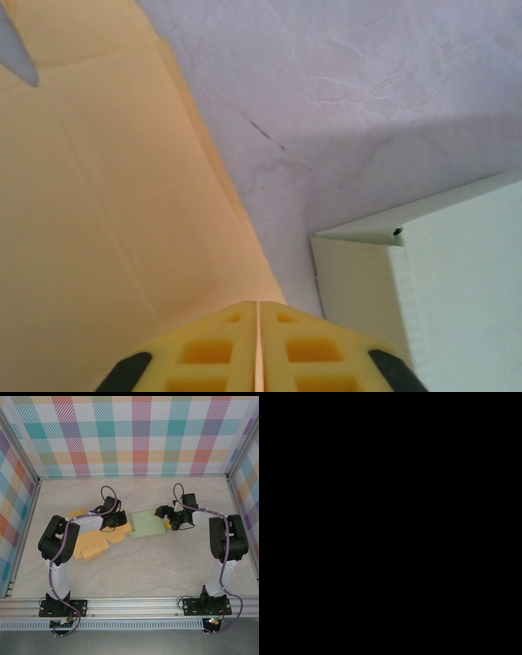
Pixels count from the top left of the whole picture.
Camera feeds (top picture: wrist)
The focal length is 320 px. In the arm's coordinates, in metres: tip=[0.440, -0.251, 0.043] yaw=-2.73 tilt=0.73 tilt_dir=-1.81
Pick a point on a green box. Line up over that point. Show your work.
Green box: pixel (457, 278)
Where the gripper would land: (230, 304)
Offset right in the picture ≈ 0.062 m
Offset up in the picture ≈ 0.009 m
Picture right, in the arm's axes = (cos(yaw), sin(yaw)) = (cos(-2.73), sin(-2.73)) = (-0.916, -0.400)
Picture up, in the arm's axes = (-sin(yaw), cos(yaw)) = (0.400, -0.916)
Move = offset right × picture right + offset up × picture up = 0.062 × (-0.916, -0.400) + 0.009 × (0.400, -0.916) = (-0.053, -0.033) m
Target = tip + move = (0.440, -0.251) + (-0.053, -0.033) = (0.387, -0.284) m
Length of the move = √((-0.053)² + (-0.033)²) = 0.062 m
Already lined up (within 0.02 m)? 0.062 ≥ 0.02, so no
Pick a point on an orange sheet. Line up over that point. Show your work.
Orange sheet: pixel (107, 205)
Where the gripper would land: (230, 304)
Offset right in the picture ≈ -0.040 m
Offset up in the picture ≈ 0.034 m
Picture right, in the arm's axes = (cos(yaw), sin(yaw)) = (cos(-2.73), sin(-2.73)) = (-0.916, -0.400)
Picture up, in the arm's axes = (-sin(yaw), cos(yaw)) = (0.400, -0.916)
Move = offset right × picture right + offset up × picture up = -0.040 × (-0.916, -0.400) + 0.034 × (0.400, -0.916) = (0.050, -0.015) m
Target = tip + move = (0.440, -0.251) + (0.050, -0.015) = (0.490, -0.266) m
Length of the move = √(0.050² + (-0.015)²) = 0.052 m
Already lined up (within 0.02 m)? 0.052 ≥ 0.02, so no
